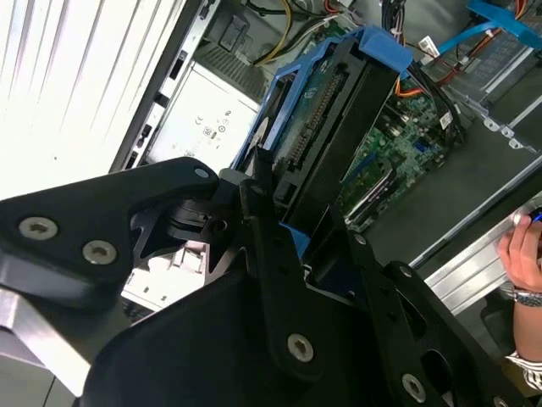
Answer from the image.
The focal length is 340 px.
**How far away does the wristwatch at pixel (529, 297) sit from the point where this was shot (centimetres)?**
57.4 cm

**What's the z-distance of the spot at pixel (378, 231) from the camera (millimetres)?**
508 mm

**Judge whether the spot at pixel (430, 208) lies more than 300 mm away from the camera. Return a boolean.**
True

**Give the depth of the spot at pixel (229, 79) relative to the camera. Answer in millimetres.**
309 mm

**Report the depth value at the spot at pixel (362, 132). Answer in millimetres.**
125 mm

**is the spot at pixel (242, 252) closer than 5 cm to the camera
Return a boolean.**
False

